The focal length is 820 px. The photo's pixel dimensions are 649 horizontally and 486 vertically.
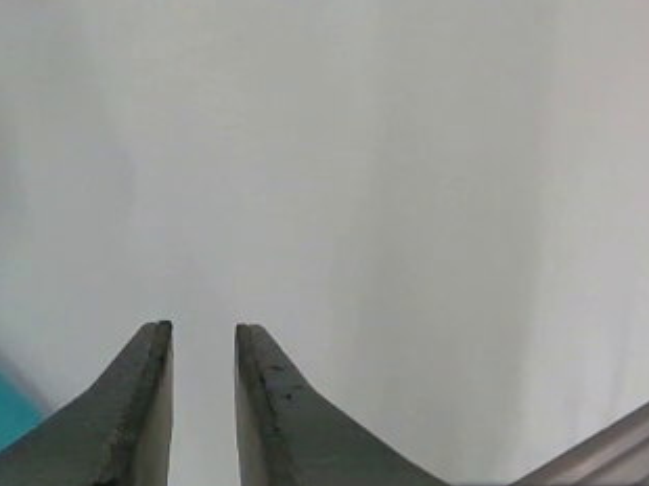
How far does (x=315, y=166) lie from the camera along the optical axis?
0.240 meters

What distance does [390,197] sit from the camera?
264mm

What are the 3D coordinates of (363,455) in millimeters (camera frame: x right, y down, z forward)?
(4, 22, 87)

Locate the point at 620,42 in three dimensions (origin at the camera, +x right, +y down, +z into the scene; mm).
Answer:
(103, -71, 306)

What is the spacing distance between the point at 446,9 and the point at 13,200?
13.9 centimetres

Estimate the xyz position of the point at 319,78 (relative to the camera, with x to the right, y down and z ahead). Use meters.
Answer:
(-0.002, -0.045, 0.229)

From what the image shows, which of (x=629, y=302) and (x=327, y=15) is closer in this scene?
(x=327, y=15)

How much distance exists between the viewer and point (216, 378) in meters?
0.246

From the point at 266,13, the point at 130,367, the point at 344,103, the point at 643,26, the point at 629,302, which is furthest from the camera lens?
the point at 629,302

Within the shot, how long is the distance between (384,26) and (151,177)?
3.19 inches

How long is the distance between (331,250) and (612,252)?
151 mm

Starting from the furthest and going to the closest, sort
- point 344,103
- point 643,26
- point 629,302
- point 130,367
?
1. point 629,302
2. point 643,26
3. point 344,103
4. point 130,367

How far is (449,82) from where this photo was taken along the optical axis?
0.261m

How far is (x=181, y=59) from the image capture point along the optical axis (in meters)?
0.200

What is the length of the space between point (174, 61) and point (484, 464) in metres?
0.233

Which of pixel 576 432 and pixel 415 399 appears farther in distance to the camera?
pixel 576 432

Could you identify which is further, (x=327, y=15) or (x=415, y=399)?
(x=415, y=399)

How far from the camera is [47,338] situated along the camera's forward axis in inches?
8.06

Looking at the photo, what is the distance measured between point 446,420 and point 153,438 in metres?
0.244

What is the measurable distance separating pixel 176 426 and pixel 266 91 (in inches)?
4.05

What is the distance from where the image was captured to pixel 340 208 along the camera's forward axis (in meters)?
0.252

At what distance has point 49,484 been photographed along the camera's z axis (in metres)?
0.074

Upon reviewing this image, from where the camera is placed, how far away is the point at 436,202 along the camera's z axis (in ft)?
0.910
